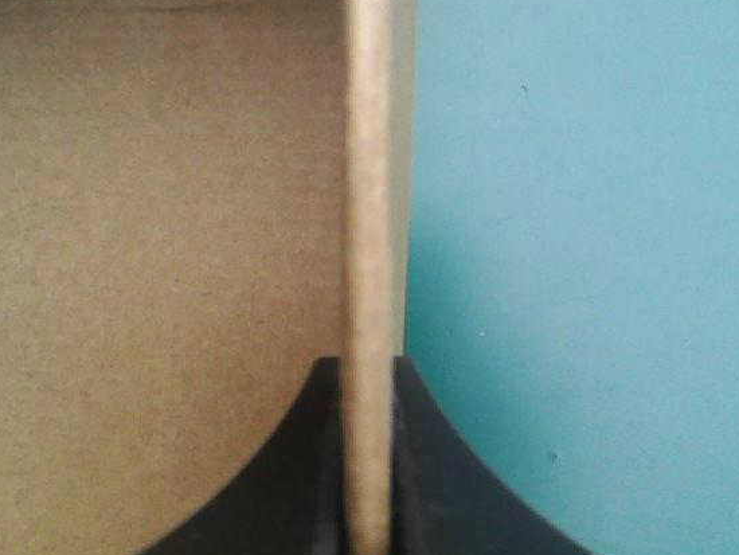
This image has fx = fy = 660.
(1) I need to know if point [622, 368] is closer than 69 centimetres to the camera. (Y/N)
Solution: Y
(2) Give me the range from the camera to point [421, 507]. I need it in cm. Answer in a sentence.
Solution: It's roughly 7.6 centimetres from the lens.
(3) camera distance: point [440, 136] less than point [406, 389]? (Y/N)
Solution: N
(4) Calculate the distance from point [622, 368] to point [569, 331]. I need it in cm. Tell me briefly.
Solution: Around 2.7 centimetres, point to point.
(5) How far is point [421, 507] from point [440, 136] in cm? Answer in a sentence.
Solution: I get 26.6 centimetres.
